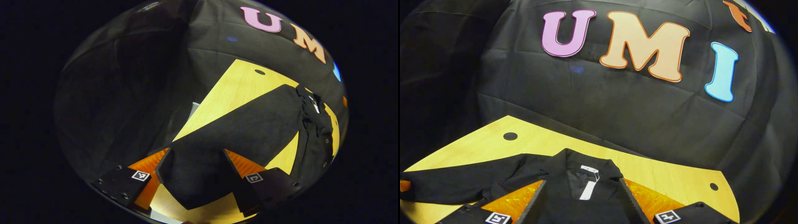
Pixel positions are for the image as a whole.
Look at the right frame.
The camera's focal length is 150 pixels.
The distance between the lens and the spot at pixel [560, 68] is 66.7 centimeters.
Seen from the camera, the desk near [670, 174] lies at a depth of 43.1 centimeters.
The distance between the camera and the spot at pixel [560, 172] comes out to 34.2 centimeters.
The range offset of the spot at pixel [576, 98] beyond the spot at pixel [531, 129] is 16.4 centimeters.
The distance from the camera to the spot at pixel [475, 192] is 18.5 centimeters.
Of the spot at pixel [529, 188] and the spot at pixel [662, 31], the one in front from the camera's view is the spot at pixel [529, 188].
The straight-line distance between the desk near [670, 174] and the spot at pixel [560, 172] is 36.5 centimeters.
